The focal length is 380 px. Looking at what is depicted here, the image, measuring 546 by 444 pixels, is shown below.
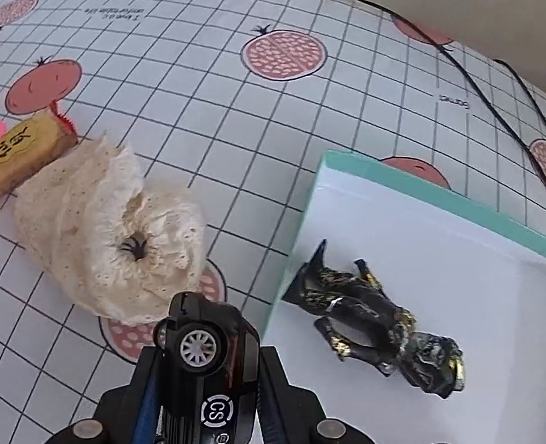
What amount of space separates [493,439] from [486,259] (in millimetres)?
113

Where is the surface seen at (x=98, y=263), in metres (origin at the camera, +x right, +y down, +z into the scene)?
(-0.089, 0.021, 0.178)

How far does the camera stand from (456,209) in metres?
0.23

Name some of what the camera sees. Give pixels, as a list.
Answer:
- black toy car (207,391)

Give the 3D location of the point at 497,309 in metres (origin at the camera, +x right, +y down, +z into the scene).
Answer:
(0.146, 0.051, 0.206)

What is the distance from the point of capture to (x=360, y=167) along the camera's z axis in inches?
8.90

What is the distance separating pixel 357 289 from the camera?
0.19 metres

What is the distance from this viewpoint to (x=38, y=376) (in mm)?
165

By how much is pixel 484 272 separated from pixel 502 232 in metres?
0.03

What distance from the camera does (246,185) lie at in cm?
21.9

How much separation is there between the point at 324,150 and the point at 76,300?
0.17 metres

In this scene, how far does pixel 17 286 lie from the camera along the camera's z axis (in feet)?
0.60

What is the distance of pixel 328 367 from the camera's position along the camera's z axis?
0.18 meters

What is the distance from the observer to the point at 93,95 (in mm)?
240

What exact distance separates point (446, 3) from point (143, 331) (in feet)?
1.37
